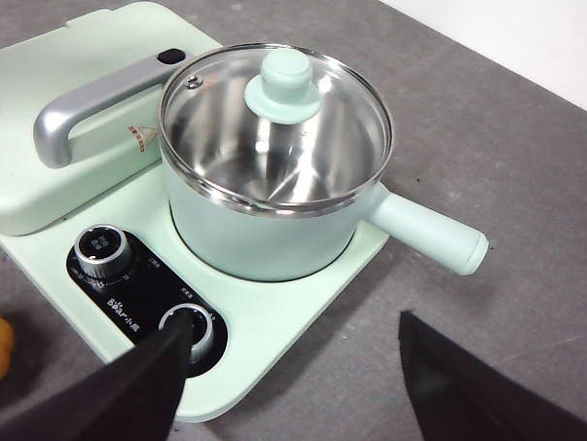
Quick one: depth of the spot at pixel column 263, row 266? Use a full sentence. The picture puts the spot at pixel column 263, row 266 at a depth of 301 mm.
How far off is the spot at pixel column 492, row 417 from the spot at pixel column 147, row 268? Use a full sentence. Measured in 3D, the distance from the spot at pixel column 147, row 268 to the spot at pixel column 492, row 417 is 273 mm.
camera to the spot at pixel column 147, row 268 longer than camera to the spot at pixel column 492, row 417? Yep
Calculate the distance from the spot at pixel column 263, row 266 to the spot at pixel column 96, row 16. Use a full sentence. Between the spot at pixel column 263, row 266 and the spot at pixel column 96, row 16, the distance is 311 mm.
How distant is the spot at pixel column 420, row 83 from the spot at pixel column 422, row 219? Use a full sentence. Measured point to point, the spot at pixel column 422, row 219 and the spot at pixel column 420, row 83 are 360 mm apart.
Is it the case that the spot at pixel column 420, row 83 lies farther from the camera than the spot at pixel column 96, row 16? Yep
